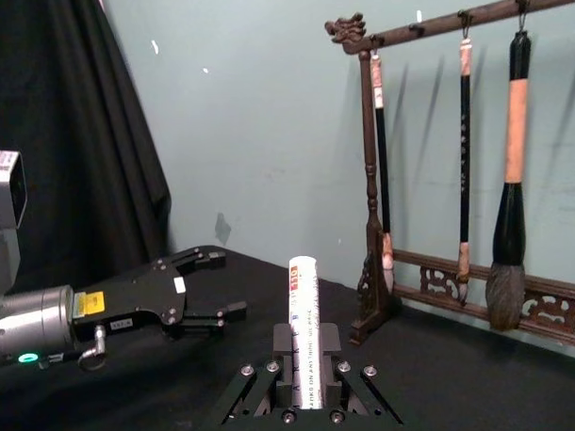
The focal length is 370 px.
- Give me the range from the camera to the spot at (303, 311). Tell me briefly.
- Close to 6.3 inches.
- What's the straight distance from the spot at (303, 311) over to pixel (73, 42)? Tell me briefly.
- It's about 36.6 inches.
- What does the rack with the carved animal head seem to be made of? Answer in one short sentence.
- It seems to be made of dark brown wood.
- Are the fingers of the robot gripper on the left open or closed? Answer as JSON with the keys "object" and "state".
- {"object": "robot gripper on the left", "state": "open"}
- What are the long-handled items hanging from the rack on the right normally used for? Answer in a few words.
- calligraphy or painting
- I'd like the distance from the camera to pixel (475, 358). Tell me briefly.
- About 15.4 inches.
